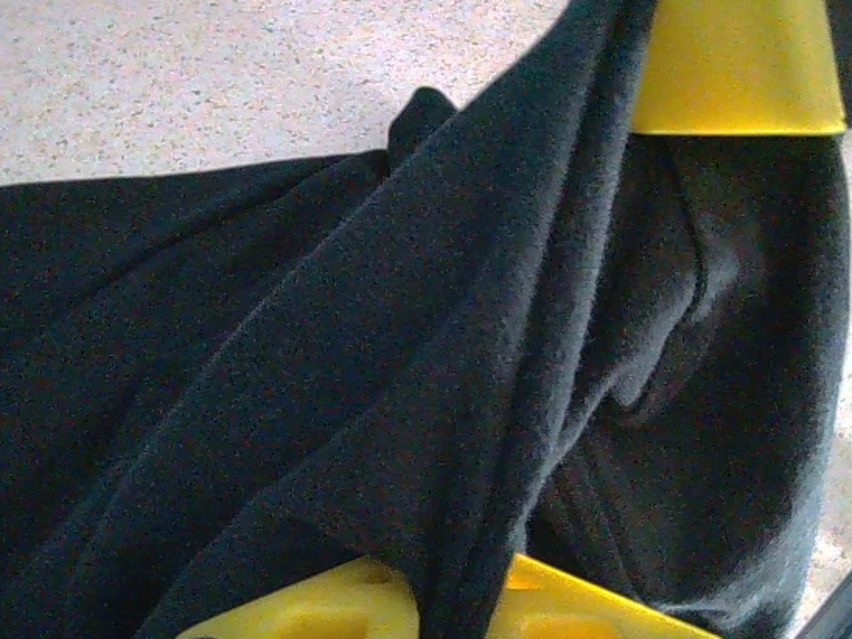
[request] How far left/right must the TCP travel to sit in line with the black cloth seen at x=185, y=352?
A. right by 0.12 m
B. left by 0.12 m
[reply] B
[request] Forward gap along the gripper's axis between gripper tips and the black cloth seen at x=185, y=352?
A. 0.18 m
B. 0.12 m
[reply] A
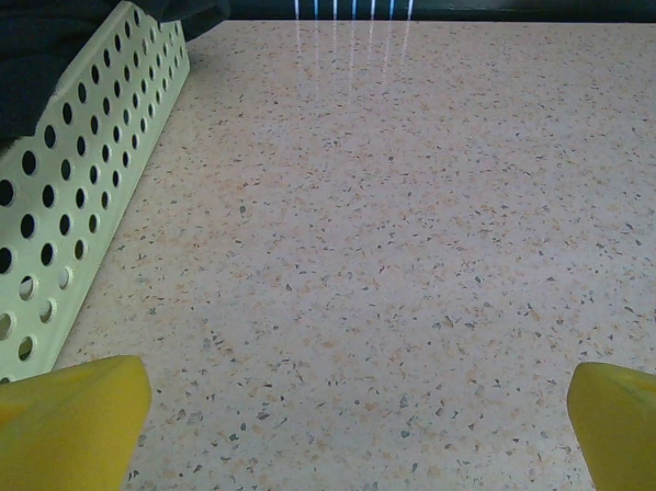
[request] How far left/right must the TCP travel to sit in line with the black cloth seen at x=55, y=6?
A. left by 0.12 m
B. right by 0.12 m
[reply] A
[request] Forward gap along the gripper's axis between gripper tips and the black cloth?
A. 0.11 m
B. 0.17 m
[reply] A
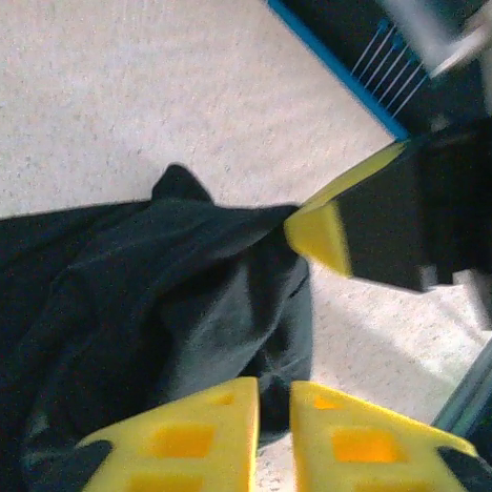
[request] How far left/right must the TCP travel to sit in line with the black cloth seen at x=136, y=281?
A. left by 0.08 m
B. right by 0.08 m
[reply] A
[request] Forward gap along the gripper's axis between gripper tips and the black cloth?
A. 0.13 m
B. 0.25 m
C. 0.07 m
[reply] A
